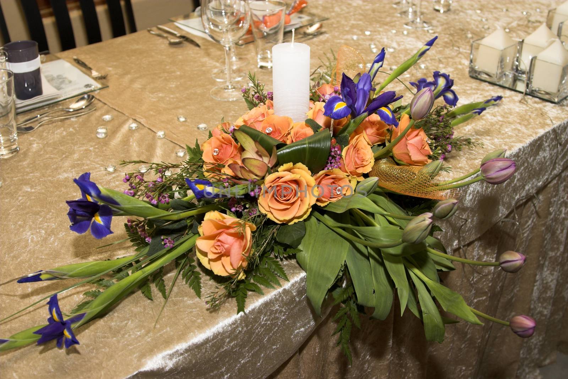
Distance of the square glass candle holder at pixel (493,62) relative to the spot at (224,292)?
Answer:
3.0 feet
Does the knife at pixel (178,35) lie farther from the camera than the white pillar candle at pixel (291,79)?
Answer:
Yes
need distance the gold mesh ribbon at pixel (408,180) to the spoon at pixel (70,108)
Answer:
2.7 feet
Range to the spot at (224,292)?
Answer:
4.2 feet
How far is the square glass candle holder at pixel (493,62) from me, looking through this camera?
Answer:
6.0 feet
Please estimate how far the white pillar candle at pixel (291,79) lies from the knife at pixel (178,35).
Answer:
2.7 feet
Depth reading at the gold mesh ribbon at pixel (408,180)?
Answer:
4.3 feet
